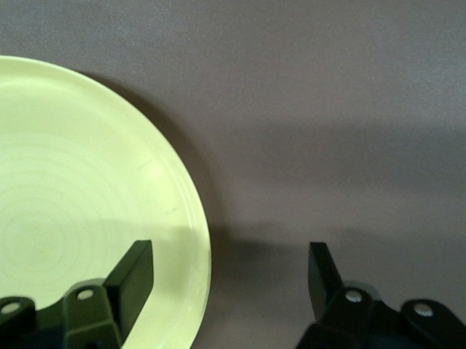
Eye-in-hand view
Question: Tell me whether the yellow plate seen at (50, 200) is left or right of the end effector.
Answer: From what I can see, left.

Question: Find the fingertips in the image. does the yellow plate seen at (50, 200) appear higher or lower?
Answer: The yellow plate seen at (50, 200) is higher in the image.

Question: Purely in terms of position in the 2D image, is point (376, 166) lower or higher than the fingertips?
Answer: In the 2D image, point (376, 166) appears higher than the fingertips.

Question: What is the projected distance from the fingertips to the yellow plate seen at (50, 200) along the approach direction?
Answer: Something like 13 millimeters.

